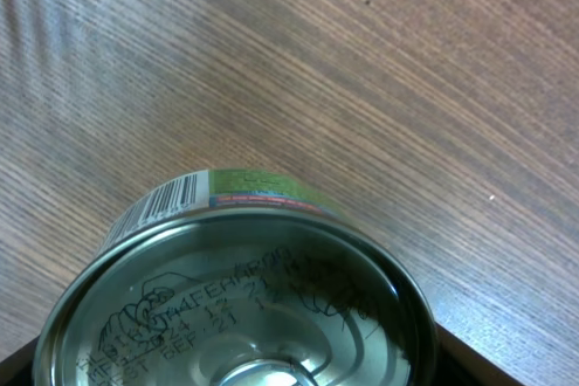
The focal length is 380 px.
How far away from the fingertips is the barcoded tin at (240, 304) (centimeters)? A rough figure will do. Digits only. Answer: 3
